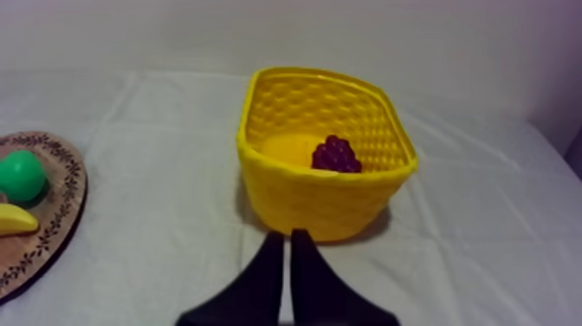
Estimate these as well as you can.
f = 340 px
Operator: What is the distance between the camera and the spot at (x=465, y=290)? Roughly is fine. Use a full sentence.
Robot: In this image, the depth of the spot at (x=465, y=290) is roughly 33 cm.
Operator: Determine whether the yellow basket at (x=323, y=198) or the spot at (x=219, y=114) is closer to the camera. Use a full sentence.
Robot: In the depth comparison of the yellow basket at (x=323, y=198) and the spot at (x=219, y=114), the closer one is the yellow basket at (x=323, y=198).
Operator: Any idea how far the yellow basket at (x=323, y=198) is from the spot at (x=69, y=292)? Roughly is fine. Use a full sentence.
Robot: The straight-line distance between the yellow basket at (x=323, y=198) and the spot at (x=69, y=292) is 26 cm.
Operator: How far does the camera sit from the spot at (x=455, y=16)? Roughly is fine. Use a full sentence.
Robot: The spot at (x=455, y=16) sits 58 cm from the camera.
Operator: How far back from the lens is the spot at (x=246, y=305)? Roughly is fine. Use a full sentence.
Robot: The depth of the spot at (x=246, y=305) is 7 cm.
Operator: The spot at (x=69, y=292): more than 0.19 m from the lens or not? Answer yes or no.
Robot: yes
